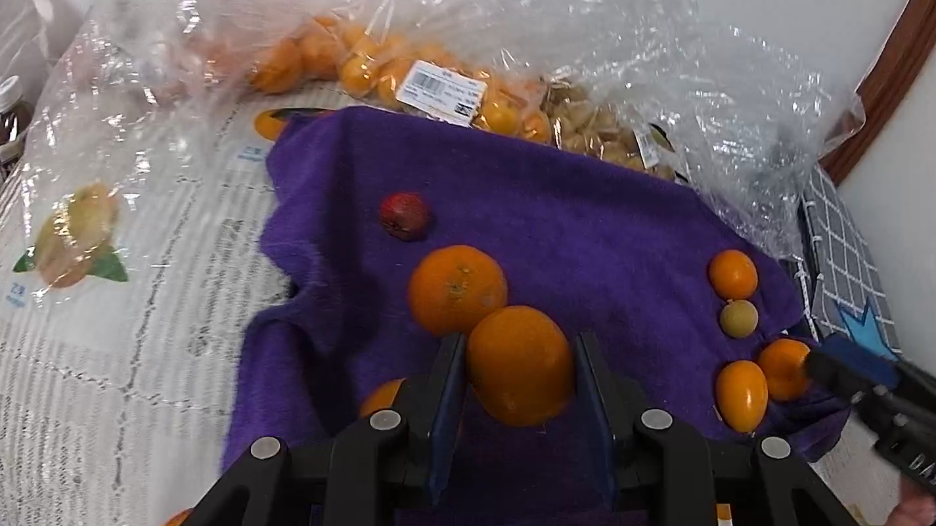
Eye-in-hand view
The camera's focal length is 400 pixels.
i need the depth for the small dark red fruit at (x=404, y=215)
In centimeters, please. around 19 centimeters
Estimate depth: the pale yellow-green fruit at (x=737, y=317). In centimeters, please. around 24 centimeters
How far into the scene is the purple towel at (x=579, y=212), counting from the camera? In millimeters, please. around 269 millimeters
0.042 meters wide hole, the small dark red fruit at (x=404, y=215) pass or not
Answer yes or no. yes
